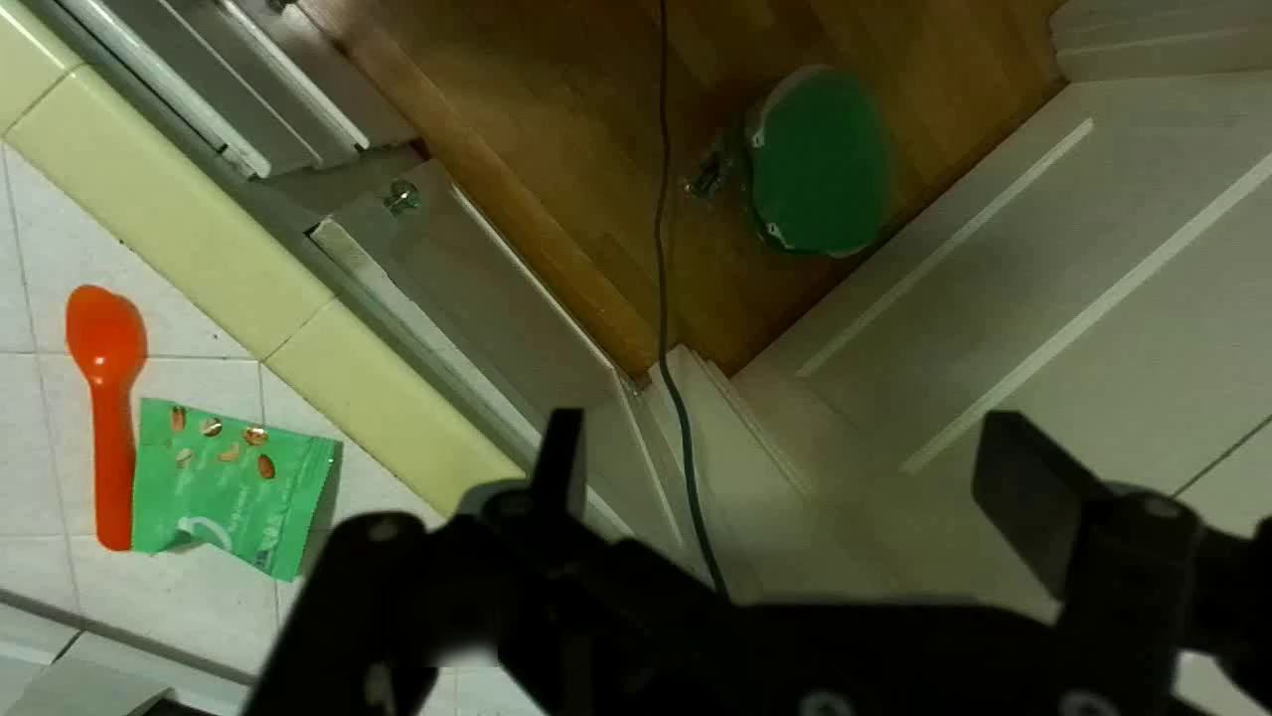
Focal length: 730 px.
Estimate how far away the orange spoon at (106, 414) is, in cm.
42.3
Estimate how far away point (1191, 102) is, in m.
0.853
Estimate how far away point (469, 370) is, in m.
0.445
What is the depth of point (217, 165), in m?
0.387
